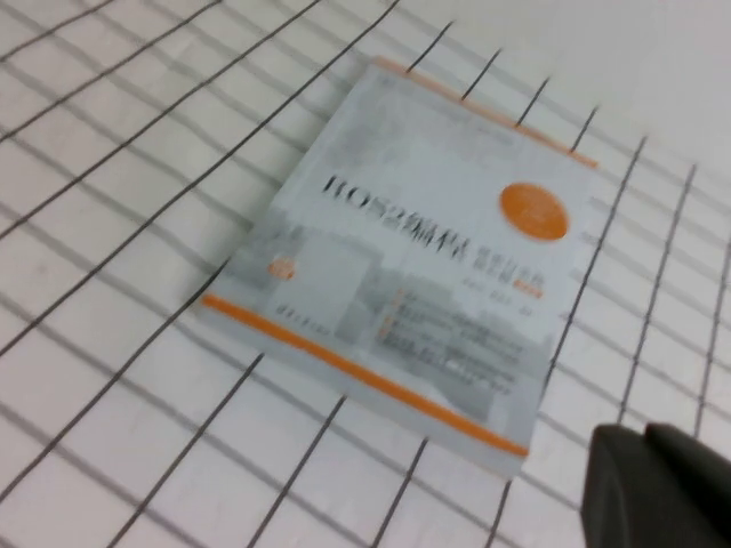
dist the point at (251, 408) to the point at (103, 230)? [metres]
Approximately 0.131 metres.
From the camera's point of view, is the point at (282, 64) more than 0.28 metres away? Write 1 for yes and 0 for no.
1
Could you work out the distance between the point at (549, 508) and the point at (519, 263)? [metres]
That's roughly 0.152 metres.
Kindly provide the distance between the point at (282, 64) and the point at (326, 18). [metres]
Approximately 0.077 metres.
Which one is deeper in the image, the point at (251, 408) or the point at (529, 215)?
the point at (529, 215)
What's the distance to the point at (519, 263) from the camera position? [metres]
Roughly 0.437 metres.
